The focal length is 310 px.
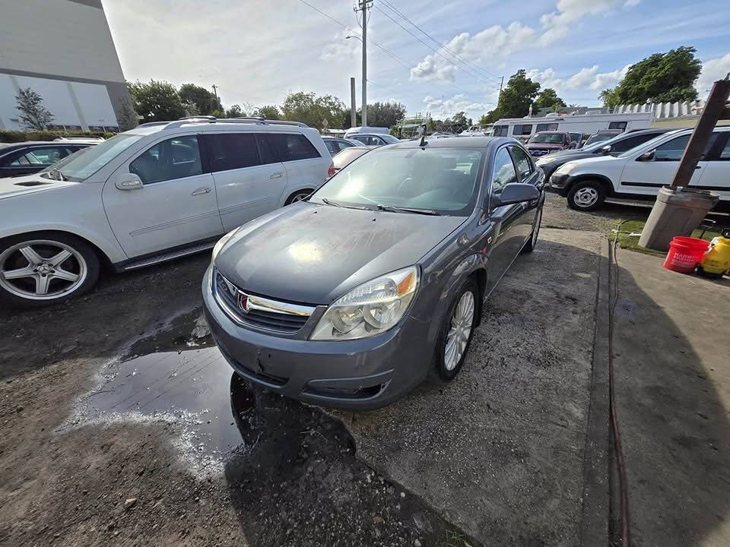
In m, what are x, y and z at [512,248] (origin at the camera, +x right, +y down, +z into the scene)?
(1.56, -0.26, 3.30)

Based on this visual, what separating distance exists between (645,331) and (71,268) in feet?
18.7

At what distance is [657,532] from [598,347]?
146 centimetres

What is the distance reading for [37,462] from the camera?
5.70 ft

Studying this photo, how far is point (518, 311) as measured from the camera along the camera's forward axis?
3.11m

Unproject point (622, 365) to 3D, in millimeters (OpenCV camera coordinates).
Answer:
(2002, 713, 2430)

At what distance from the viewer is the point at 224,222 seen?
4.25 metres

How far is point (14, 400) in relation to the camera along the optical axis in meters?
2.14

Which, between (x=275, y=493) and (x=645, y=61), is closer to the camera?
(x=275, y=493)

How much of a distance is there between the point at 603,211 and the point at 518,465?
7.75 m

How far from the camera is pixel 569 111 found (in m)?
36.0

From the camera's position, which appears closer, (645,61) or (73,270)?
(73,270)

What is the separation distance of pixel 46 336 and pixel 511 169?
15.4ft

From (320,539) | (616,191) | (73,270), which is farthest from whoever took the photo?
(616,191)

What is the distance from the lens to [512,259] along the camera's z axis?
3.46 metres

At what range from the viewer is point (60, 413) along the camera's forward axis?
2.05 m

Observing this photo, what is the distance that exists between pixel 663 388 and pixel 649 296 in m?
1.63

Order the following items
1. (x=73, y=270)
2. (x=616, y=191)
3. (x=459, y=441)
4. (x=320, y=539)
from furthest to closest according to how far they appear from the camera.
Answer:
(x=616, y=191), (x=73, y=270), (x=459, y=441), (x=320, y=539)

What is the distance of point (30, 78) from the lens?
31.7m

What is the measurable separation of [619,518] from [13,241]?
4.97 m

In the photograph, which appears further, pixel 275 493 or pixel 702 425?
pixel 702 425

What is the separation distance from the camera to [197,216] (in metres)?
3.96

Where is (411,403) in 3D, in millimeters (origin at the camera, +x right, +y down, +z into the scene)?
(311, 866, 2074)
